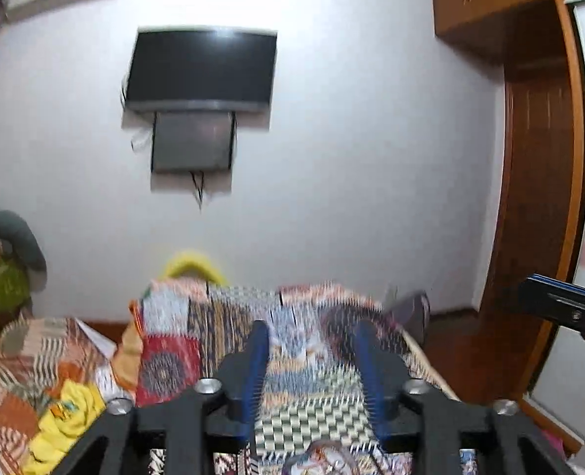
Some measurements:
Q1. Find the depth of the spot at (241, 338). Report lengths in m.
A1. ~0.73 m.

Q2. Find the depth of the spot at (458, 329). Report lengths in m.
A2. ~1.90 m.

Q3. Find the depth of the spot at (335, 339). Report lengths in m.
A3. ~0.82 m.

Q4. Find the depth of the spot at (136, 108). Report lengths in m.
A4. ~1.21 m.

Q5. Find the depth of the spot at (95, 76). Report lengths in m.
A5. ~1.15 m.

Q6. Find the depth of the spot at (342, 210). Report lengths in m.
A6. ~1.64 m.

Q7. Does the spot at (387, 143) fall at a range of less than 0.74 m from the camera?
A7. No.

